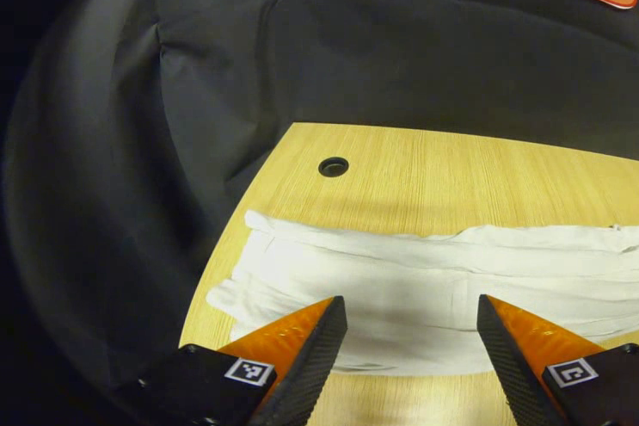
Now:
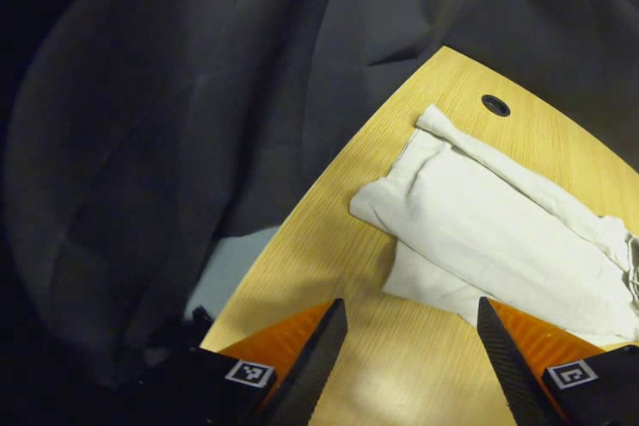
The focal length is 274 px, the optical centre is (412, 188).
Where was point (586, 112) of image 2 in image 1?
[439, 118]
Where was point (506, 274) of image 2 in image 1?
hidden
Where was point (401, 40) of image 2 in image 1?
[238, 148]
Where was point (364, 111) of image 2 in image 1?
hidden
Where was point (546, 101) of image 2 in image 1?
[401, 127]
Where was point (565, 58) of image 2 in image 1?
[378, 84]
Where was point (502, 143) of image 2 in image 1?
[334, 204]
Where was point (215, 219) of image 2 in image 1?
hidden
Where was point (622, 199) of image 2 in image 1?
[513, 190]
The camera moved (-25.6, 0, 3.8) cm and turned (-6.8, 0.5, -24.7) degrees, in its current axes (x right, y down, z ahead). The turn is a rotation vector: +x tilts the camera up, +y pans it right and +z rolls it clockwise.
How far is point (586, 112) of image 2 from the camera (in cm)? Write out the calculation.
Same point in image 1: (439, 118)
Lens distortion: too large to triangulate
Estimated depth ~ 50.1 cm
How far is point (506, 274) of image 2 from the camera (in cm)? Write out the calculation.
Same point in image 1: hidden, so can't triangulate
Estimated depth ~ 25.4 cm
